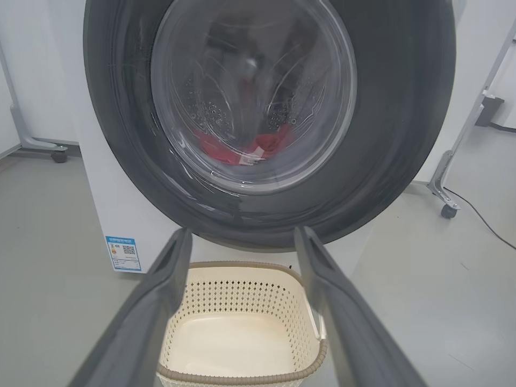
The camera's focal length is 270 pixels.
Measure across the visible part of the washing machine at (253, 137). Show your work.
Actual size ≈ 52.1 cm
Edges: (78, 137), (436, 137)
Apparent size = 436 - 78 = 358 px
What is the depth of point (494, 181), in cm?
131.6
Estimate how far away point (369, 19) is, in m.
0.317
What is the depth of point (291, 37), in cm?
37.9
